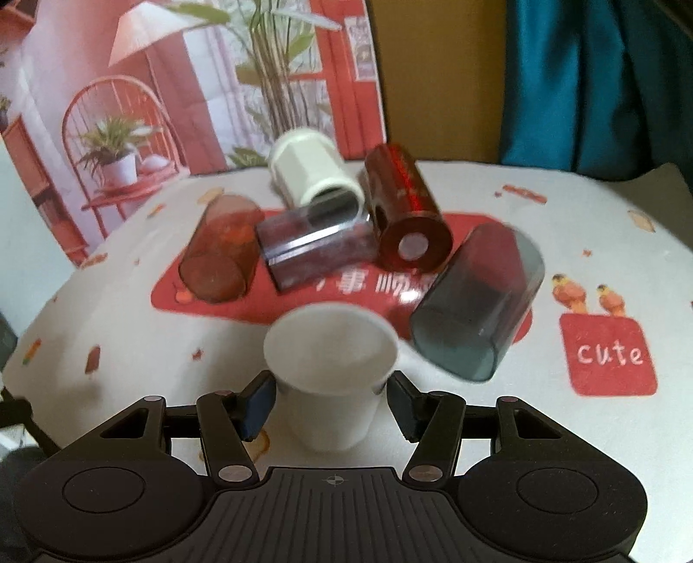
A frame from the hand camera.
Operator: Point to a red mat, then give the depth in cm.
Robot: (347,290), 27 cm
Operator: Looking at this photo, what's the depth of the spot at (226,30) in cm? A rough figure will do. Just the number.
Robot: 47
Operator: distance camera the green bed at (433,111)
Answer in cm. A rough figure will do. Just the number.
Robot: not visible
